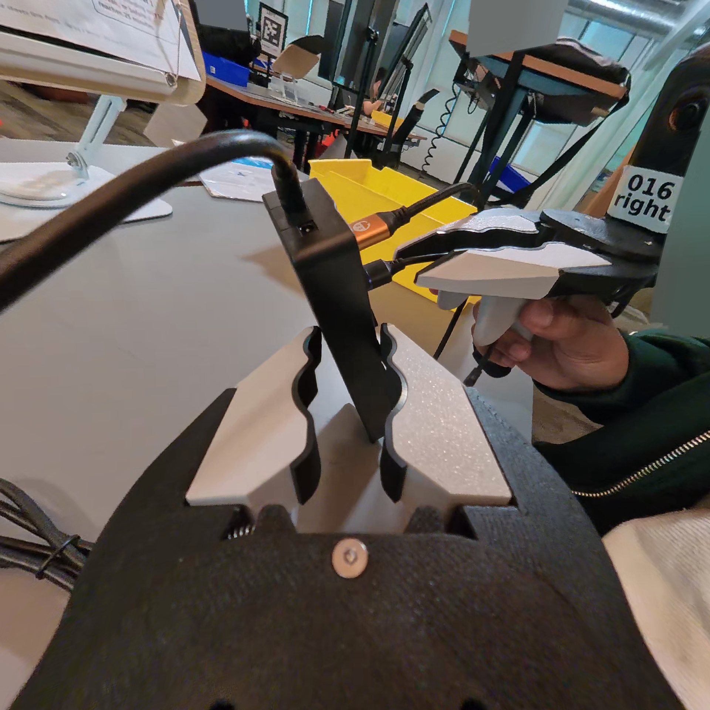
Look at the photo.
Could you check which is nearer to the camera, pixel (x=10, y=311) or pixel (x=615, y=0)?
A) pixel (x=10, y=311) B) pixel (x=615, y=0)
A

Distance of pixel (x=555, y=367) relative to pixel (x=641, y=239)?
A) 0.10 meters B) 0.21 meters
A

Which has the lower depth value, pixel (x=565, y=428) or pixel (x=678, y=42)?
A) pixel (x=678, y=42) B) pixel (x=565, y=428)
B

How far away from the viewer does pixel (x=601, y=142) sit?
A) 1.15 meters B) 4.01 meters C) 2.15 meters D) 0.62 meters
B

